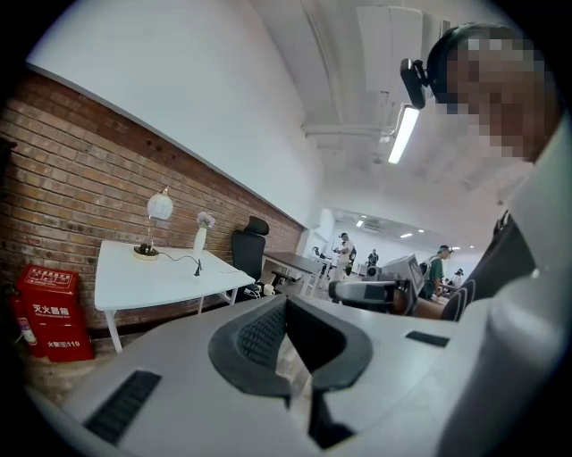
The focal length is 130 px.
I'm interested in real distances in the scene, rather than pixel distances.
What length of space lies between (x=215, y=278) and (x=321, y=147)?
2.994 meters

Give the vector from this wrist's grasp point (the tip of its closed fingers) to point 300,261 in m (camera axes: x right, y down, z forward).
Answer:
(0.253, 0.486, 2.096)

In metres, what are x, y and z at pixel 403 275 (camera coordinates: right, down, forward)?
(0.193, 0.076, 0.173)

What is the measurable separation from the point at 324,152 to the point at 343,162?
570 mm

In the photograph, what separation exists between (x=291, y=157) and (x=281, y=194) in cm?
56.9

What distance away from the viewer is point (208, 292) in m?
0.541

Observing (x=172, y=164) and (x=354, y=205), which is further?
(x=354, y=205)

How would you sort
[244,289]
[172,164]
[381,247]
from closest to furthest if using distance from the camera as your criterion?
[172,164] < [244,289] < [381,247]

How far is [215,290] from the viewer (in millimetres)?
581

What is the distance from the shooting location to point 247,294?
114.0 centimetres

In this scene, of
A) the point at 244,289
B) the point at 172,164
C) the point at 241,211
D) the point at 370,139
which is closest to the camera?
the point at 172,164

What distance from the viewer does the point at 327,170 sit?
3.306 meters

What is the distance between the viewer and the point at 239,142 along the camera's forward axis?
0.993 metres

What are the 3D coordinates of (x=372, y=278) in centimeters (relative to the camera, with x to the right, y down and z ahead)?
(16.2, 9.4, 21.8)

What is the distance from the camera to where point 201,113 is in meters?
0.640

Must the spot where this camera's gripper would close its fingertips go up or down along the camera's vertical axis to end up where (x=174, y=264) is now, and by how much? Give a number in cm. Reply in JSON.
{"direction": "down", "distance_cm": 15.1}

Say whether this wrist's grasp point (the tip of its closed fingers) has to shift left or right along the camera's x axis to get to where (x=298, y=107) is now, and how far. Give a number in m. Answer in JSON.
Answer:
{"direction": "right", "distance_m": 0.183}

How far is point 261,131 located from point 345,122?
1.672 m

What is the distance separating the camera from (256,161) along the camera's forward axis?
48.63 inches

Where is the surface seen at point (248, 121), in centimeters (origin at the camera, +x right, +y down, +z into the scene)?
(-32.8, -95.3, 99.3)

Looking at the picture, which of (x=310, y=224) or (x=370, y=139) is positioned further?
(x=310, y=224)

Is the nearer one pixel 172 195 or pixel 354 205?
pixel 172 195

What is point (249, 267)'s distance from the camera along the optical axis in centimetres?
143.4

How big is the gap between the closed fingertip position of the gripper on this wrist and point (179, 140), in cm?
99.7

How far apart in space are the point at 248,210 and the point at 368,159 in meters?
2.681

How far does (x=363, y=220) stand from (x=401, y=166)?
8.027 ft

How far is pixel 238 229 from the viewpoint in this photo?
4.761 ft
